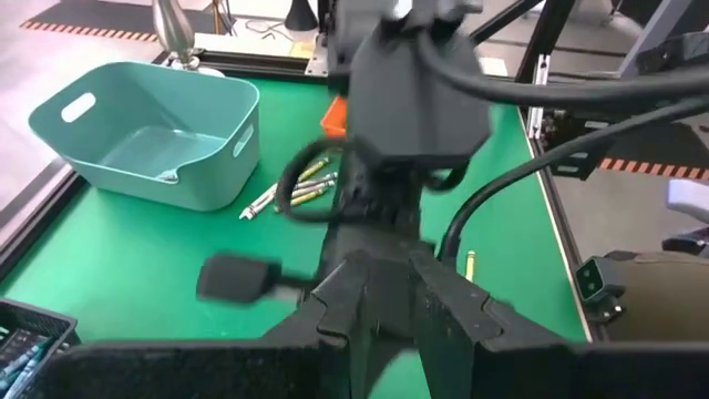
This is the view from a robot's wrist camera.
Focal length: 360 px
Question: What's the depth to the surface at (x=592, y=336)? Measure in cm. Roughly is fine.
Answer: 42

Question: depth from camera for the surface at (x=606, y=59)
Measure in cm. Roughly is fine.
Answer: 252

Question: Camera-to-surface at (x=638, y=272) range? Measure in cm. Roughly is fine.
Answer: 50

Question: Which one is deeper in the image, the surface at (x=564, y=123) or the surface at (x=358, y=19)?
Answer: surface at (x=564, y=123)

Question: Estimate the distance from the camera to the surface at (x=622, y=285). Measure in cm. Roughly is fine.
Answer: 41

